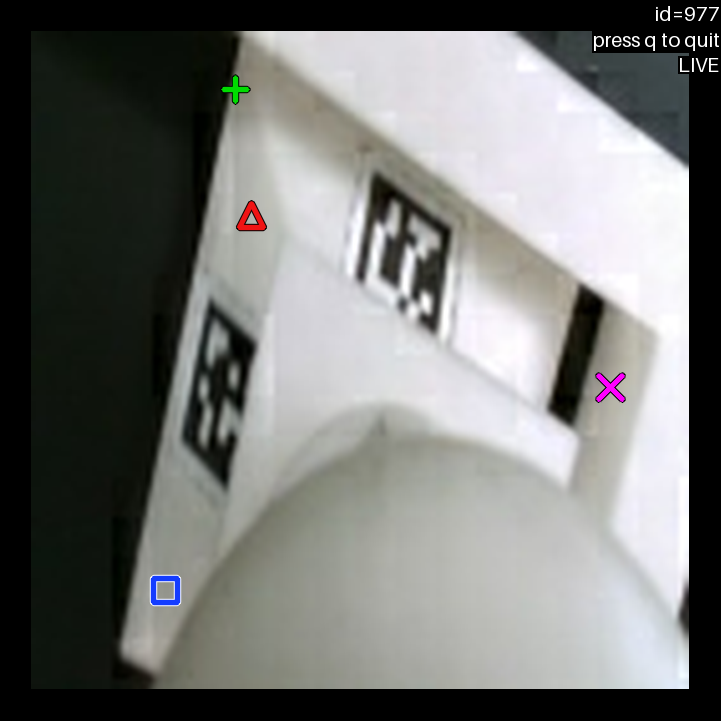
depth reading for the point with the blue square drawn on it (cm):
18.5
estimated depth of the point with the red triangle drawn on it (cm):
17.6
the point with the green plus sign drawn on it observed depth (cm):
18.0
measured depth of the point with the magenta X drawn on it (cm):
18.6
